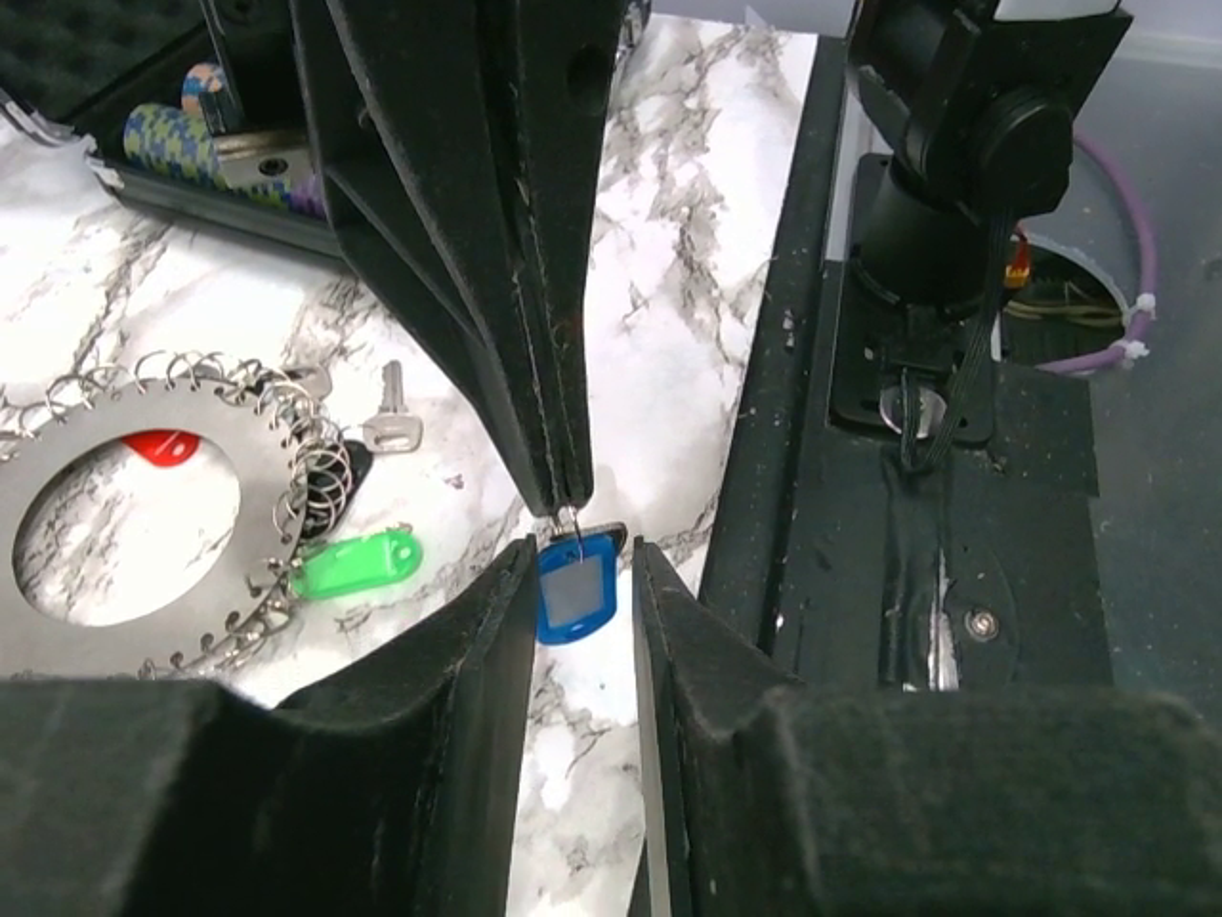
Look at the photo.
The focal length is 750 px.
Q1. In the camera's view, should the gripper head left or right to get from the red key @ column 163, row 447 to the green key @ column 358, row 566?
A1. Right

Q2. If you crop this photo from the bottom edge upward, is the silver key @ column 392, row 411 the last of the two to be cut away, compared with the blue key @ column 577, row 589?
A2. Yes

Q3. Mirror the photo across its vertical centre line. From the green key @ column 358, row 566, which way is the red key @ column 163, row 447 now, right or left?
A3. Right

Q4. If the blue key @ column 577, row 589 and the silver key @ column 392, row 411 were lined up directly in front of the lens without changing how far each is from it, which would be at least partly hidden, the blue key @ column 577, row 589 or the silver key @ column 392, row 411?
A4. The silver key

Q5. After a vertical flip (top swapped with bottom), which half of the image would the silver key @ column 392, row 411 be in, left or right?
A5. Left

Q6. With x increasing to the right across the image, is the x-coordinate of the silver key @ column 392, row 411 greater than that of the blue key @ column 577, row 589?
A6. No

